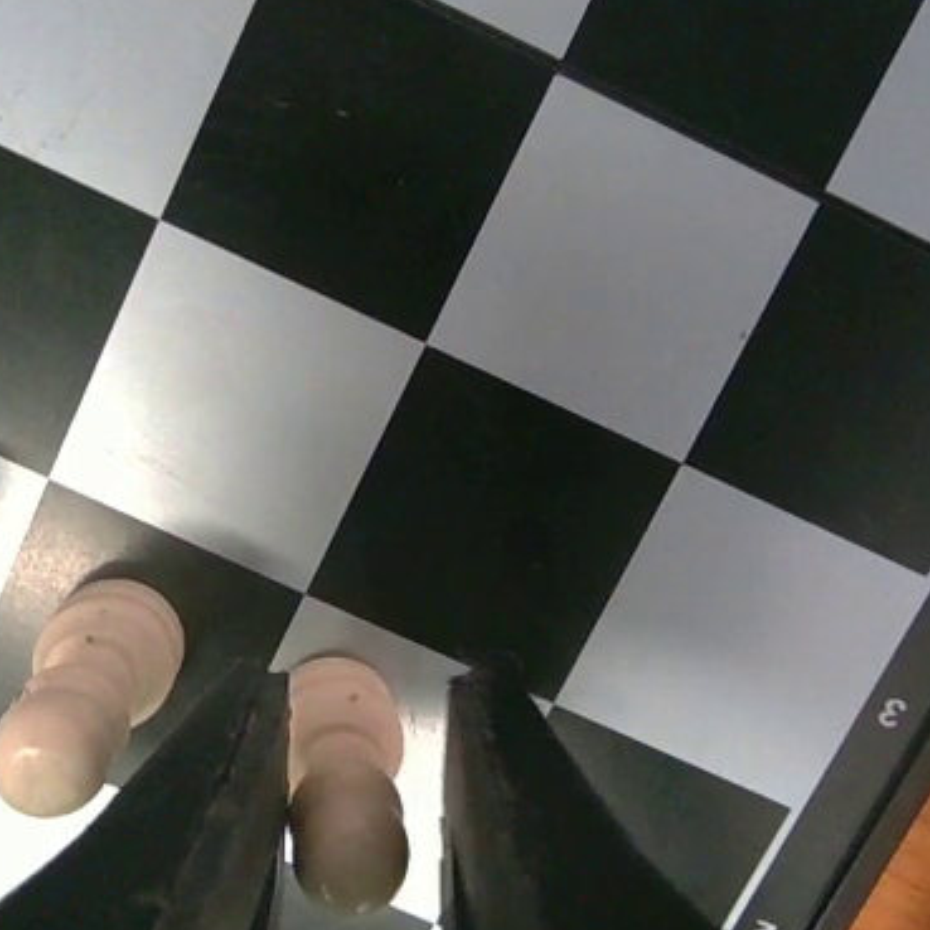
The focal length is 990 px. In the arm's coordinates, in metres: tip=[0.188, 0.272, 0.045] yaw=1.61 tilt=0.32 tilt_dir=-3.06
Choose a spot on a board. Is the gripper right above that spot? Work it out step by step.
Board: pixel (434, 220)
Where the gripper would land: (379, 685)
Offset right in the image ≈ 0.005 m
Offset up in the image ≈ 0.048 m
Image right, in the arm's axes = (cos(yaw), sin(yaw)) = (cos(1.61), sin(1.61)) = (-0.039, 0.999)
Image up, in the arm's axes = (-sin(yaw), cos(yaw)) = (-0.999, -0.039)
Move = offset right × image right + offset up × image up = 0.005 × (-0.039, 0.999) + 0.048 × (-0.999, -0.039) = (-0.048, 0.003) m
New position = tip + move = (0.188, 0.272) + (-0.048, 0.003) = (0.140, 0.275) m
Length of the move = √((-0.048)² + 0.003²) = 0.048 m
Lined up (within 0.02 m)? 0.048 ≥ 0.02, so no
